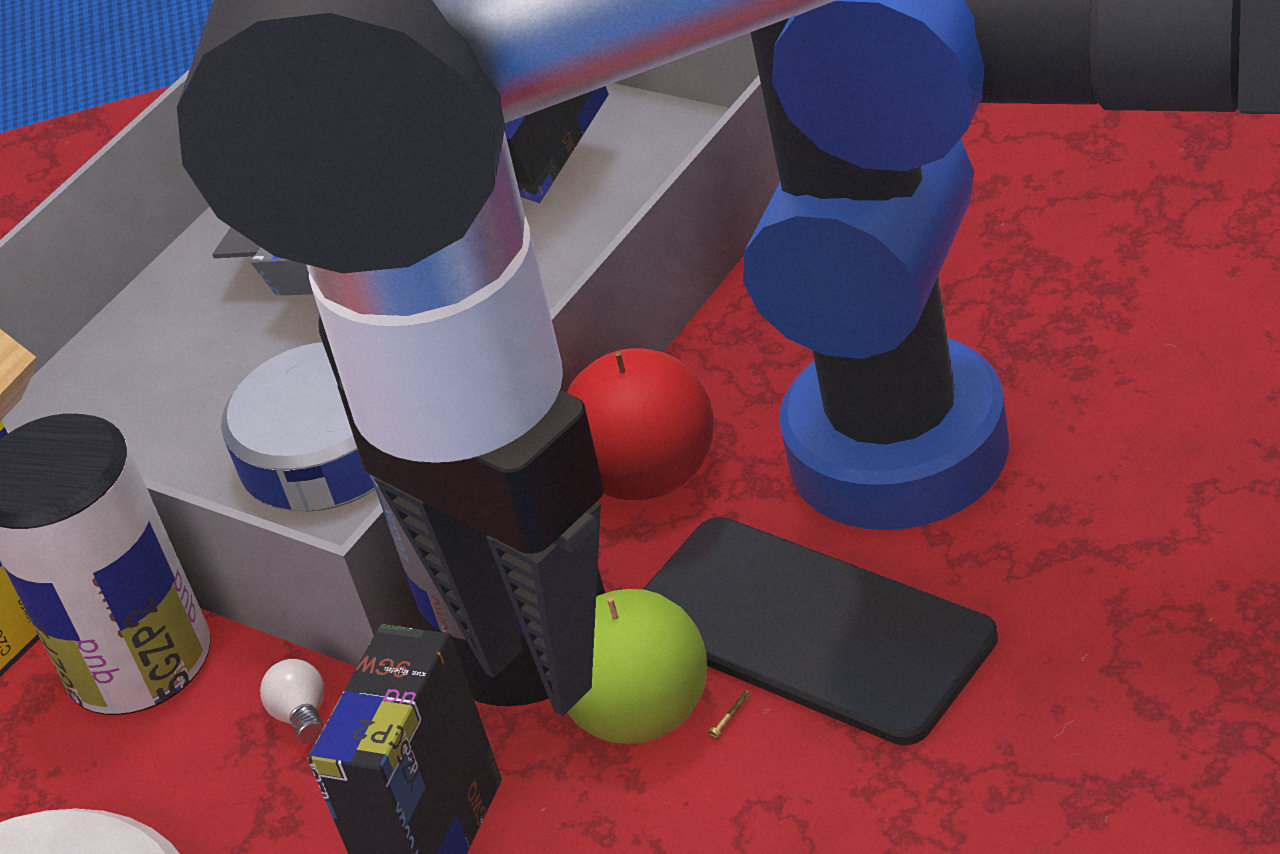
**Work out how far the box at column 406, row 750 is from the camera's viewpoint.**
approx. 943 millimetres

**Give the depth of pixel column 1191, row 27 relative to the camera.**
approx. 861 millimetres

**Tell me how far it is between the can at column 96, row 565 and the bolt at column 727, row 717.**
approx. 262 millimetres

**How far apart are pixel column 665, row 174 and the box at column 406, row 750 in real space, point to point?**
approx. 446 millimetres

